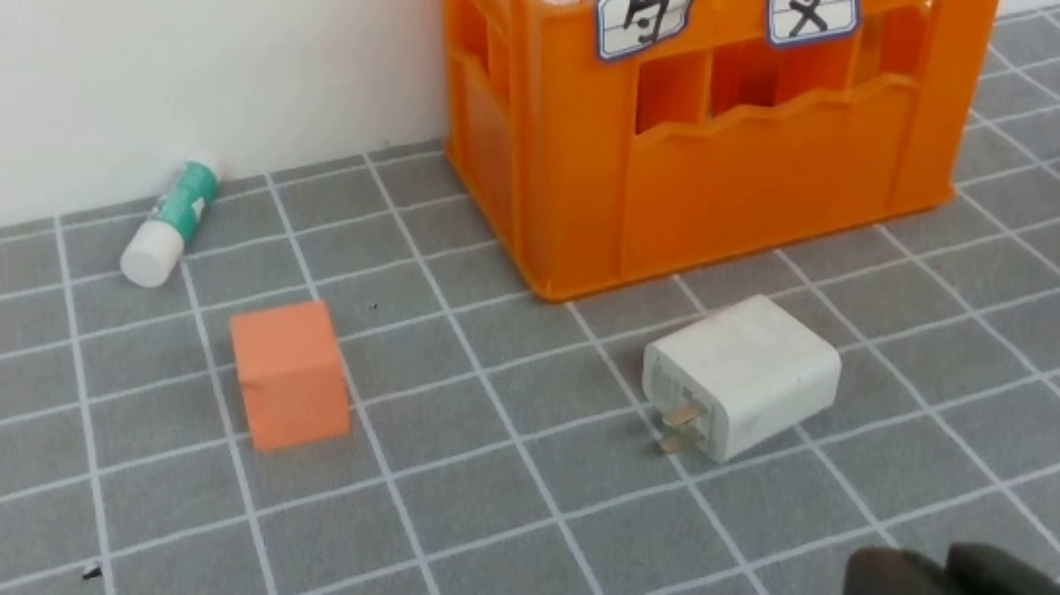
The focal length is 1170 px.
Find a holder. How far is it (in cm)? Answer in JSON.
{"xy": [714, 70], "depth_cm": 45.2}
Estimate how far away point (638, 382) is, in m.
0.45
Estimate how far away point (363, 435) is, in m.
0.44
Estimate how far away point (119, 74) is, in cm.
52.3
